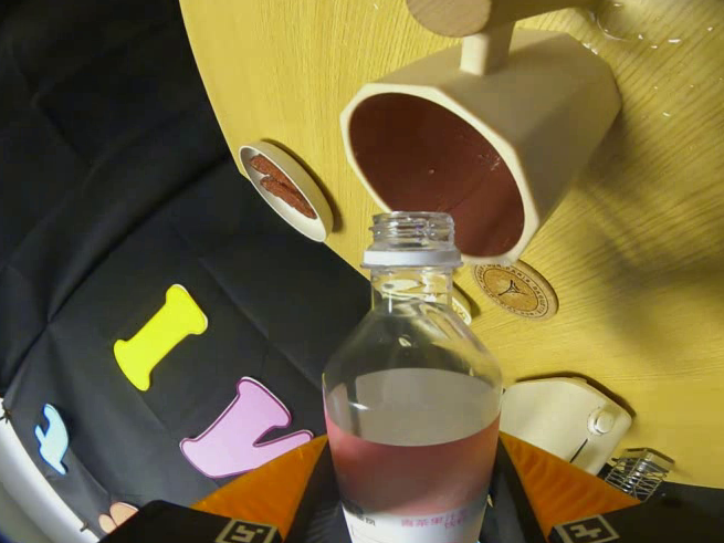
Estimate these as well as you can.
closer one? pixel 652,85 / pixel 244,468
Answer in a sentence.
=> Between pixel 652,85 and pixel 244,468, the one more in the foreground is pixel 652,85.
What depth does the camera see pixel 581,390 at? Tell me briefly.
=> The image puts pixel 581,390 at a depth of 31.7 centimetres.
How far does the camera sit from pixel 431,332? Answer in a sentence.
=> Relative to the camera, pixel 431,332 sits at a depth of 10.5 centimetres.
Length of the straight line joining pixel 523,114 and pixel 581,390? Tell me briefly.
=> distance from pixel 523,114 to pixel 581,390 is roughly 35.9 centimetres
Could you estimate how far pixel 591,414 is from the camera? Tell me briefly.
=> Pixel 591,414 lies at roughly 30.0 centimetres from the camera.
